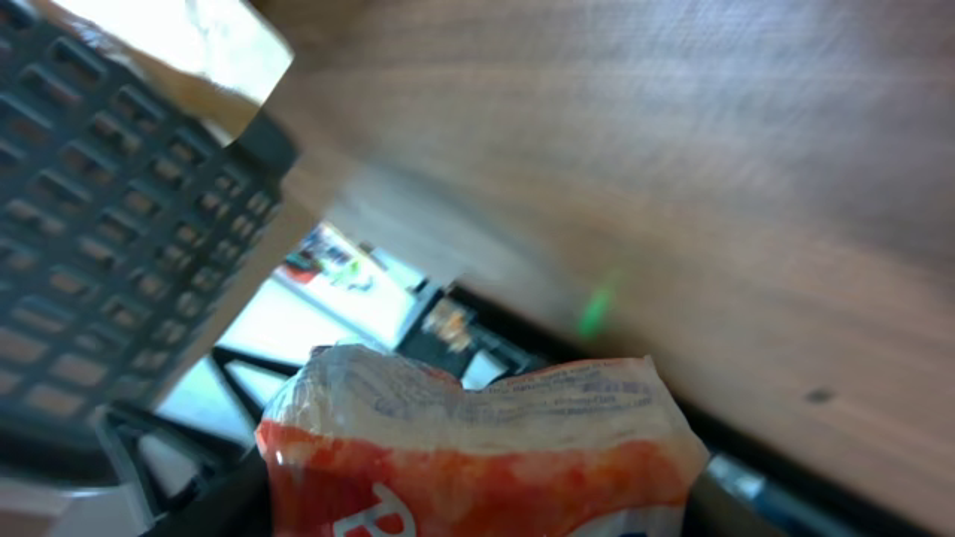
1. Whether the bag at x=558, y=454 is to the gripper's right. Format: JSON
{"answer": true}
